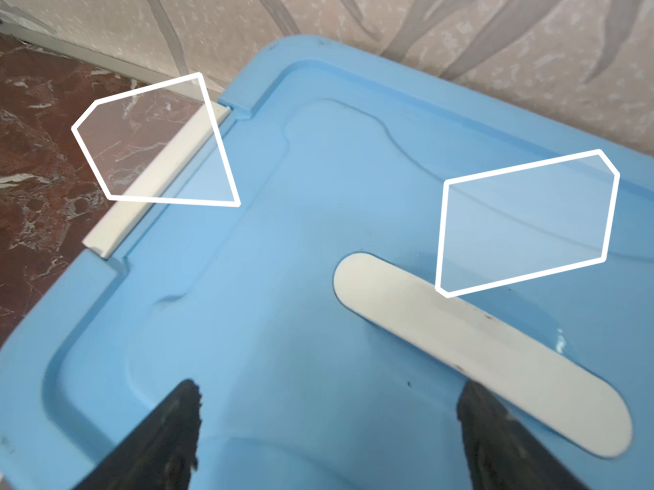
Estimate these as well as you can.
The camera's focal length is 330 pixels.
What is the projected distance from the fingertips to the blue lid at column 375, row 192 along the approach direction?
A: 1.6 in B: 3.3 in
B

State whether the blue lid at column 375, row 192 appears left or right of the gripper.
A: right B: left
A

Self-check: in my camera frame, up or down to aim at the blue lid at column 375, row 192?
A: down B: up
B

